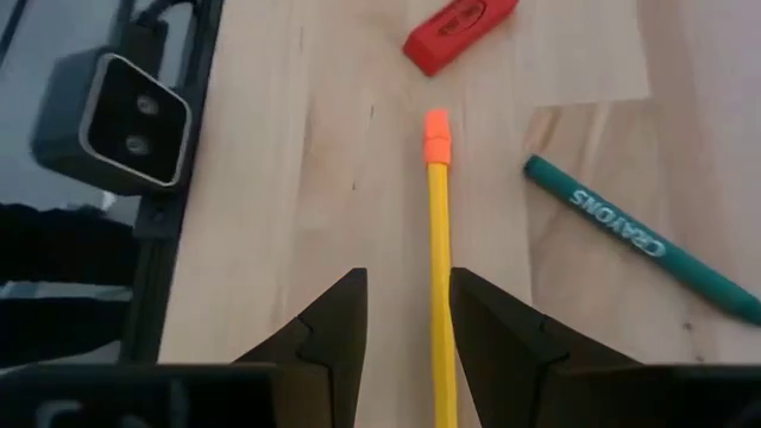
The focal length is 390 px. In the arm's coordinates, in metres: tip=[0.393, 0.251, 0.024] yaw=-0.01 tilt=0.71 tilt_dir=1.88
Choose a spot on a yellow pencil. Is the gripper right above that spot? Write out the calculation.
Yellow pencil: at (440, 262)
Where the gripper would land: (430, 295)
Error right in the picture ≈ 0.005 m
Error up in the picture ≈ 0.011 m
Picture right, in the arm's axes = (cos(yaw), sin(yaw)) = (cos(-0.01), sin(-0.01)) = (1.000, -0.010)
Picture up, in the arm's axes = (-sin(yaw), cos(yaw)) = (0.010, 1.000)
Move = error right × picture right + error up × picture up = 0.005 × (1.000, -0.010) + 0.011 × (0.010, 1.000) = (0.005, 0.011) m
New position = tip + move = (0.393, 0.251) + (0.005, 0.011) = (0.398, 0.262) m
Length of the move = √(0.005² + 0.011²) = 0.012 m
Lined up (within 0.02 m)? 0.012 < 0.02, so yes
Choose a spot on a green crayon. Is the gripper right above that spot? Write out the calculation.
Green crayon: at (643, 238)
Where the gripper would land: (430, 295)
Error right in the picture ≈ 0.071 m
Error up in the picture ≈ 0.016 m
Picture right, in the arm's axes = (cos(yaw), sin(yaw)) = (cos(-0.01), sin(-0.01)) = (1.000, -0.010)
Picture up, in the arm's axes = (-sin(yaw), cos(yaw)) = (0.010, 1.000)
Move = error right × picture right + error up × picture up = 0.071 × (1.000, -0.010) + 0.016 × (0.010, 1.000) = (0.071, 0.015) m
New position = tip + move = (0.393, 0.251) + (0.071, 0.015) = (0.464, 0.266) m
Length of the move = √(0.071² + 0.015²) = 0.073 m
Lined up (within 0.02 m)? 0.073 ≥ 0.02, so no
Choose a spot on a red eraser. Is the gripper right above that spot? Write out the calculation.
Red eraser: at (461, 33)
Where the gripper would land: (430, 295)
Error right in the picture ≈ 0.019 m
Error up in the picture ≈ 0.109 m
Picture right, in the arm's axes = (cos(yaw), sin(yaw)) = (cos(-0.01), sin(-0.01)) = (1.000, -0.010)
Picture up, in the arm's axes = (-sin(yaw), cos(yaw)) = (0.010, 1.000)
Move = error right × picture right + error up × picture up = 0.019 × (1.000, -0.010) + 0.109 × (0.010, 1.000) = (0.020, 0.109) m
New position = tip + move = (0.393, 0.251) + (0.020, 0.109) = (0.413, 0.360) m
Length of the move = √(0.020² + 0.109²) = 0.111 m
Lined up (within 0.02 m)? 0.111 ≥ 0.02, so no
